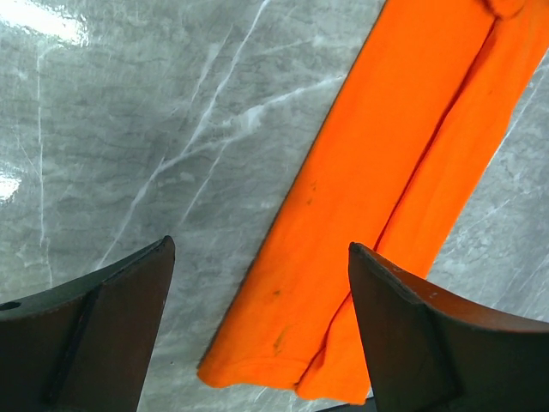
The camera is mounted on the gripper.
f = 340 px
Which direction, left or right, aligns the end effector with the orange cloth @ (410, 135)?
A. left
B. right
B.
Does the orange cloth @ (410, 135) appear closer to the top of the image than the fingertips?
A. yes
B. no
A.
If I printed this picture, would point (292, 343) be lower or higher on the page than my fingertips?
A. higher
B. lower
B.
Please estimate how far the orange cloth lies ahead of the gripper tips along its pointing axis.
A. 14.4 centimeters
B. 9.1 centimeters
A.
